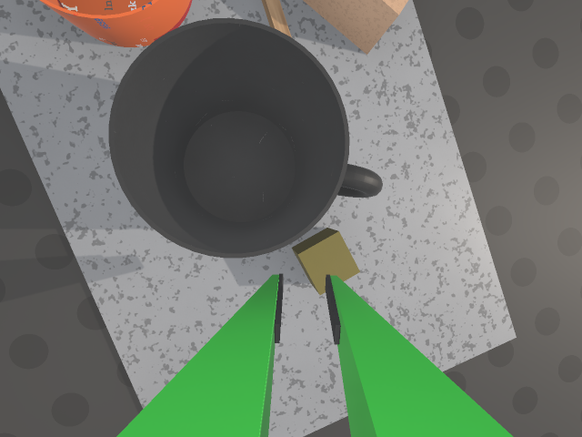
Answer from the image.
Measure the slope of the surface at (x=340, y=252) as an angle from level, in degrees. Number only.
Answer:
0
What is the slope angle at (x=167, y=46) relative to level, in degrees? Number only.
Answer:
90
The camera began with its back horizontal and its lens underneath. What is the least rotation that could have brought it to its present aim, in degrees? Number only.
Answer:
8
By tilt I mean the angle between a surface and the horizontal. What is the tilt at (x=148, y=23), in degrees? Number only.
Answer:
82
